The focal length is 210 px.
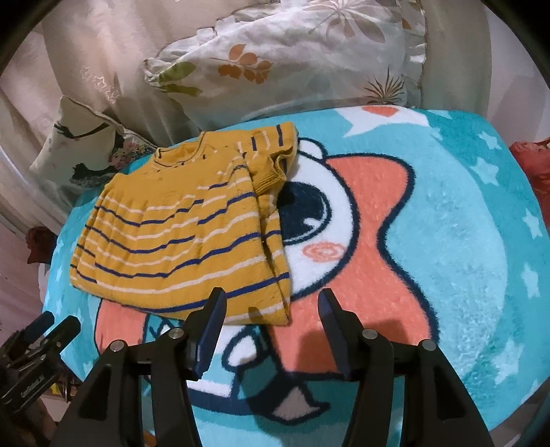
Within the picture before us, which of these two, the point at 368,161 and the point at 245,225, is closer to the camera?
the point at 245,225

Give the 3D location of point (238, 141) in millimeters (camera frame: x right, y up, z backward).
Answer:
(-50, 141, -292)

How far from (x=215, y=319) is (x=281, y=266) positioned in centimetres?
10.0

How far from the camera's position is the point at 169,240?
22.4 centimetres

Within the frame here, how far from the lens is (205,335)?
0.08 m

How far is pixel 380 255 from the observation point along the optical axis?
0.18m

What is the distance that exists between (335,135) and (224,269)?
23.7 cm

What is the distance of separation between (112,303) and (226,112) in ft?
1.23

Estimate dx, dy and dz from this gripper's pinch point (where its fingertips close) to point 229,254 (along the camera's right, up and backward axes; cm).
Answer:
(-3.8, 2.0, -5.2)

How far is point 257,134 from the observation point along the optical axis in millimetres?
280

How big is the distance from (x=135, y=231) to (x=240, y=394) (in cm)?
24.3

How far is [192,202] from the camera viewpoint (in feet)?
0.79

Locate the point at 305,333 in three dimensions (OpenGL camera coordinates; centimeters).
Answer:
(2.8, -8.3, -16.4)

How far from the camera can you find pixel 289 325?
171mm

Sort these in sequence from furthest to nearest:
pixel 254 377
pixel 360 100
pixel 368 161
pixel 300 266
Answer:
pixel 360 100 → pixel 368 161 → pixel 300 266 → pixel 254 377

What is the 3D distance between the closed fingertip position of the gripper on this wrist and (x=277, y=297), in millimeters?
36

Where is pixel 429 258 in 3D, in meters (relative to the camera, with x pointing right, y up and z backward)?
(0.148, -0.021, -0.158)

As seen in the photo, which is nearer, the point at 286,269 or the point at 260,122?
the point at 286,269

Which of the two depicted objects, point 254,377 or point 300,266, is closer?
point 254,377

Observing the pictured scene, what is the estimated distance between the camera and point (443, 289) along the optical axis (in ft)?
0.46

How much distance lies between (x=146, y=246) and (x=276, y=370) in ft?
0.68

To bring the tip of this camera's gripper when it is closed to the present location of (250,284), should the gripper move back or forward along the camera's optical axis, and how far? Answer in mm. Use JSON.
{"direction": "forward", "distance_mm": 38}

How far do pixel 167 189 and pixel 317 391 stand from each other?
0.30 meters

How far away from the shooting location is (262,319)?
0.542ft

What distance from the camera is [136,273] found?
0.691ft

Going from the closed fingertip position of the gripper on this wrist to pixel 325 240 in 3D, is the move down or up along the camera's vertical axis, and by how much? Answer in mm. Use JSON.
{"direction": "up", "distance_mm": 32}

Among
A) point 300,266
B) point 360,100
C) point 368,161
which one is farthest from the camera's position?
point 360,100
